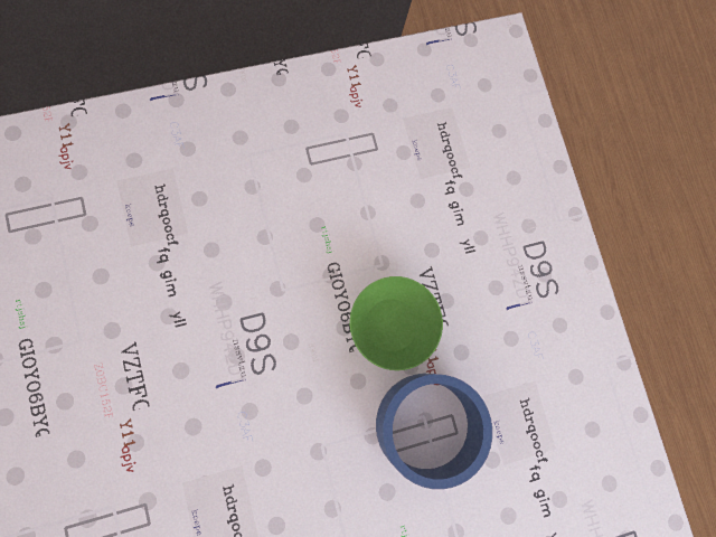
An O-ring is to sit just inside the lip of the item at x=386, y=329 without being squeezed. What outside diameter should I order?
8 cm

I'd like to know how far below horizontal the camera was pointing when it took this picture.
79 deg

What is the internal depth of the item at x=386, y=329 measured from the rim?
3 cm

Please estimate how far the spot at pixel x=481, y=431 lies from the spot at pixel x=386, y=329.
12 cm

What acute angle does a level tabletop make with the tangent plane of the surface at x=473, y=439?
90 deg

